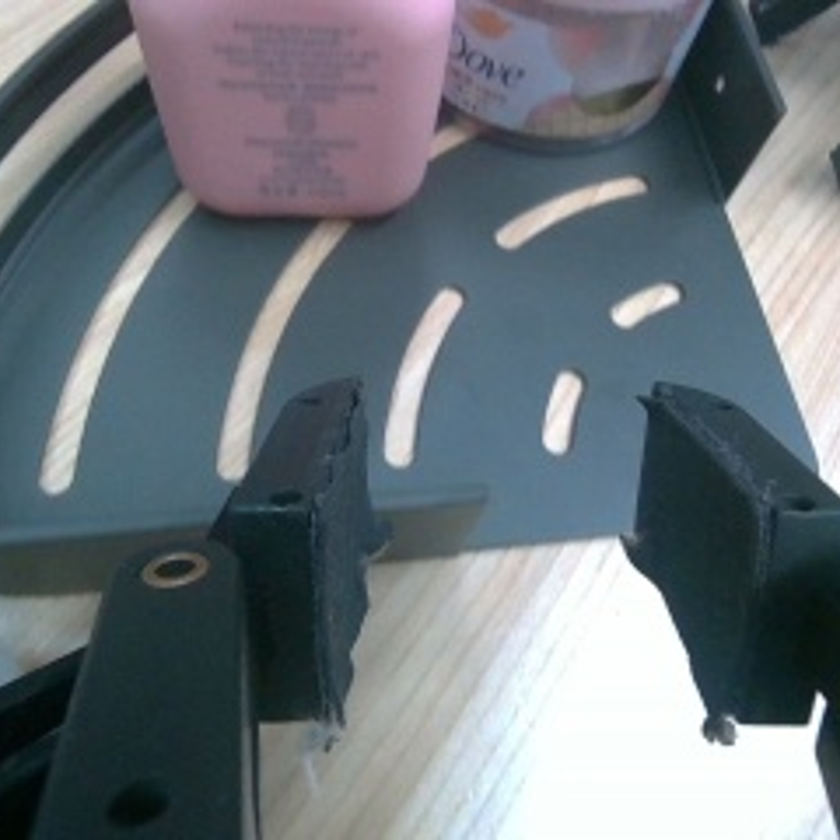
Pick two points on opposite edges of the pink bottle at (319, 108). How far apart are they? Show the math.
Physical size ≈ 6.4 cm
Edge pixels: (159, 108), (435, 108)
Apparent size = 435 − 159 = 276 px
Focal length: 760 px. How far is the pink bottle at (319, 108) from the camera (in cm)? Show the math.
Depth = focal length × physical size / apparent size = 760 × 6.4 / 276 = 17.6 cm
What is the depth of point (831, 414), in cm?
21.4
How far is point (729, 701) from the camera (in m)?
0.082
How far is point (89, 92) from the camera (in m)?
0.215
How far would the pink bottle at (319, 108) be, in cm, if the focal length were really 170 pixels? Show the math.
Depth = focal length × physical size / apparent size = 170 × 6.4 / 276 = 3.9 cm
